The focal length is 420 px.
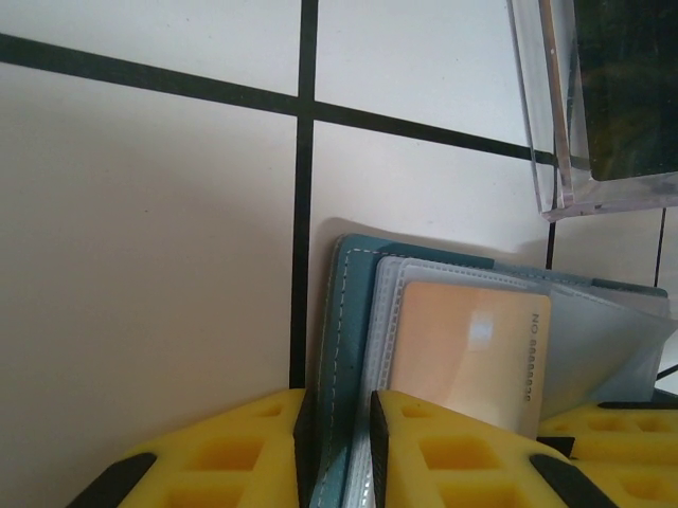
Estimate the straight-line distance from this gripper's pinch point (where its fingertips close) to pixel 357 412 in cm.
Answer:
0.3

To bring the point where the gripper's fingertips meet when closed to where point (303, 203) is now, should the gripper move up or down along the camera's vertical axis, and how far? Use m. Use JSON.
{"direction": "up", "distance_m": 0.045}

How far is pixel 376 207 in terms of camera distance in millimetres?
100

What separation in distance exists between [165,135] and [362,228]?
0.047 metres

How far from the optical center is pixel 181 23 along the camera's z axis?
0.235 ft

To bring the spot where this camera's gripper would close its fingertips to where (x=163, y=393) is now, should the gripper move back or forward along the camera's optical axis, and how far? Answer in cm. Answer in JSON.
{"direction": "back", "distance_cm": 1.7}

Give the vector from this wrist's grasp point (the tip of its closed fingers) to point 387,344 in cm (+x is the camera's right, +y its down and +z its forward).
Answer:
(1.0, -1.4, 0.1)

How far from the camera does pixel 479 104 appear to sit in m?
0.117

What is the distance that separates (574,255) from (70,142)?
160mm

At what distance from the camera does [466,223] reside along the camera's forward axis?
119 millimetres

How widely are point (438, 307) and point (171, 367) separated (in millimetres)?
61

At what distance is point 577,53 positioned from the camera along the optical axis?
0.453 feet

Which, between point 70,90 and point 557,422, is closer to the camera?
point 70,90

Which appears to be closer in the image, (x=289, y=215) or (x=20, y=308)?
(x=20, y=308)

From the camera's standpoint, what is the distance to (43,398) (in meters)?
0.066

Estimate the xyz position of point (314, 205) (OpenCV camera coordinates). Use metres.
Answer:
(-0.005, -0.011, 0.091)

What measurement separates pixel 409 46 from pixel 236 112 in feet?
0.160

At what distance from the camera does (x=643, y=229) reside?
0.190 metres

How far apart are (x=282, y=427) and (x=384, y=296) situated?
1.43 inches

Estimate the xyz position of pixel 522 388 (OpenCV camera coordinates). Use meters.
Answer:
(0.054, 0.039, 0.122)

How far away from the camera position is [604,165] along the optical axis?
144mm

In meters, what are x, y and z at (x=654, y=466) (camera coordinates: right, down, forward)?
(0.079, 0.052, 0.103)

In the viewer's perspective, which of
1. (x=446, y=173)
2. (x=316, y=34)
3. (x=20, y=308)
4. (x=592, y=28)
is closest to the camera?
(x=20, y=308)

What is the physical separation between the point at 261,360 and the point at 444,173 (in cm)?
6.7

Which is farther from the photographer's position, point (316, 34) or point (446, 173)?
point (446, 173)

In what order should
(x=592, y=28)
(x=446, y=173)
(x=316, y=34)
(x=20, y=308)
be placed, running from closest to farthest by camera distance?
1. (x=20, y=308)
2. (x=316, y=34)
3. (x=446, y=173)
4. (x=592, y=28)

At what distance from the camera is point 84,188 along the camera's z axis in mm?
66
